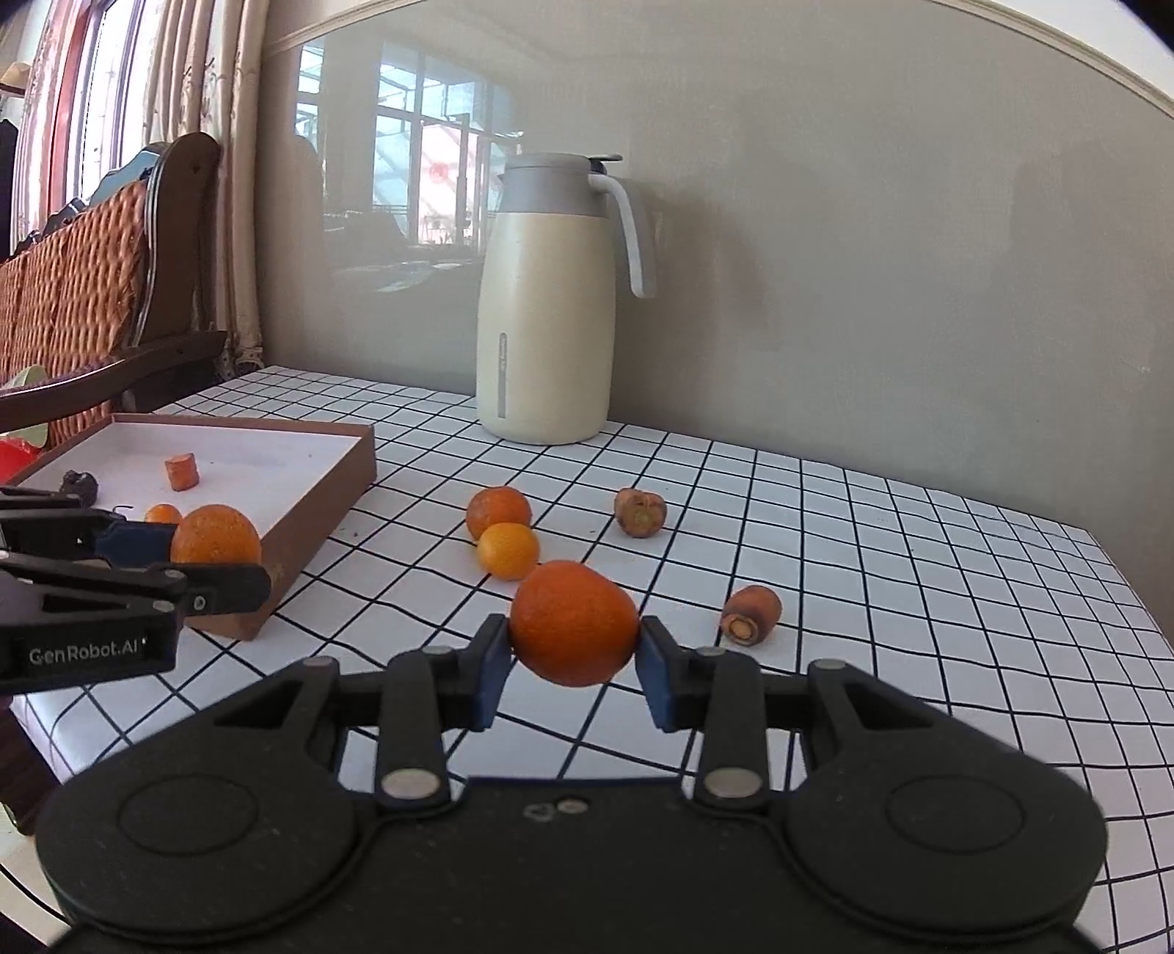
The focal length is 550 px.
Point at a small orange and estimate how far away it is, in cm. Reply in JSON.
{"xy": [507, 548], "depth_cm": 31.3}
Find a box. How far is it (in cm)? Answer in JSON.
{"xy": [295, 478], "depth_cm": 41.7}
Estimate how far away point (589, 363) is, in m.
0.491
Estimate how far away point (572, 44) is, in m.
0.452
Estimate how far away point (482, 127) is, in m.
0.530
